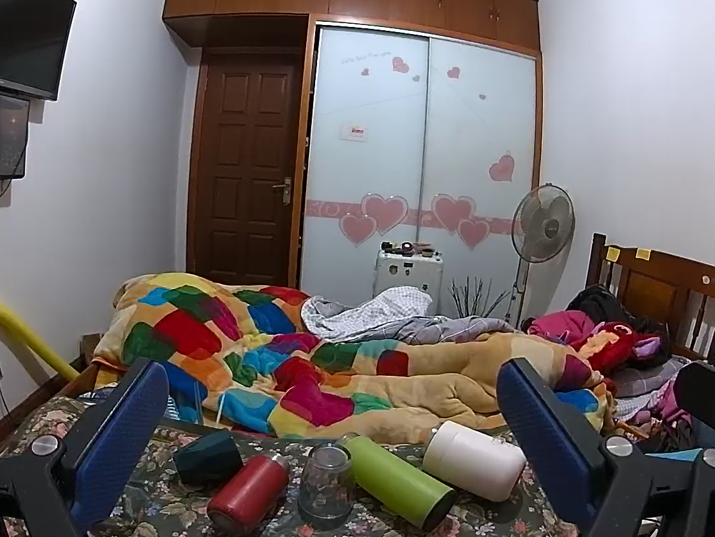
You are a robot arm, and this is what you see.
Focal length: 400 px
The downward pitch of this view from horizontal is 14 degrees.
